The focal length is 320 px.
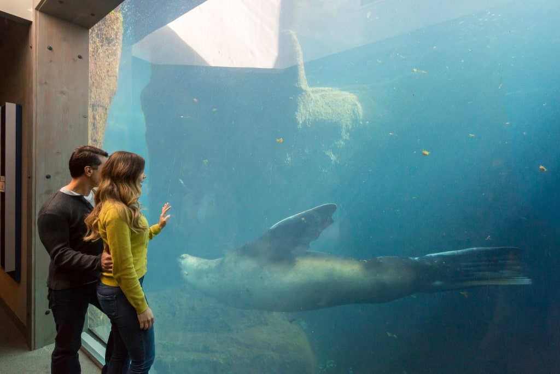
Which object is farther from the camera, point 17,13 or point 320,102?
point 320,102

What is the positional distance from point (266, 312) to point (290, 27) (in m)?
3.16

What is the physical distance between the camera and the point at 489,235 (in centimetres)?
171

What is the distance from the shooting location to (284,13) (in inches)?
141

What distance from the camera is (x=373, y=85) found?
334cm

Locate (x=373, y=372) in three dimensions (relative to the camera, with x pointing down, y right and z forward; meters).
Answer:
(2.76, 1.40, 4.72)

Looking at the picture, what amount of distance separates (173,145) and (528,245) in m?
3.63

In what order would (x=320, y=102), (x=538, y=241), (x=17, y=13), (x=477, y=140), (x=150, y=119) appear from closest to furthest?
(x=538, y=241) → (x=477, y=140) → (x=17, y=13) → (x=320, y=102) → (x=150, y=119)

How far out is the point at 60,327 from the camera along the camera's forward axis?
1609mm

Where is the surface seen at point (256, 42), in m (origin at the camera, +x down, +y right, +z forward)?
(-1.59, -0.26, 3.48)

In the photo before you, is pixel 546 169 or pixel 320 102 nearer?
pixel 546 169

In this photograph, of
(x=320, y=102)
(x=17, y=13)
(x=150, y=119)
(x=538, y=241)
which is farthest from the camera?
(x=150, y=119)

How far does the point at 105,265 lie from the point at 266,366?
6.68 ft

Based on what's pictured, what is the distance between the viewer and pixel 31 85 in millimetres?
2574

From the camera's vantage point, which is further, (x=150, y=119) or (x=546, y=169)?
(x=150, y=119)

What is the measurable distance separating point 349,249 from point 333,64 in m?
1.97

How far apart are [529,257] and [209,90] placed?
334 cm

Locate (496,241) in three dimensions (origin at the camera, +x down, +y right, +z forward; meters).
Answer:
(0.29, 1.15, 1.67)

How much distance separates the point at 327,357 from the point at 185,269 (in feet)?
8.27

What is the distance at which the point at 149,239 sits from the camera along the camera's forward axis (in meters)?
1.61

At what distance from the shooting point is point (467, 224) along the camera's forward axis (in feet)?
6.07

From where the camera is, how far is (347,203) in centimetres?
335

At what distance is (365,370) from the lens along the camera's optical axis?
317 cm
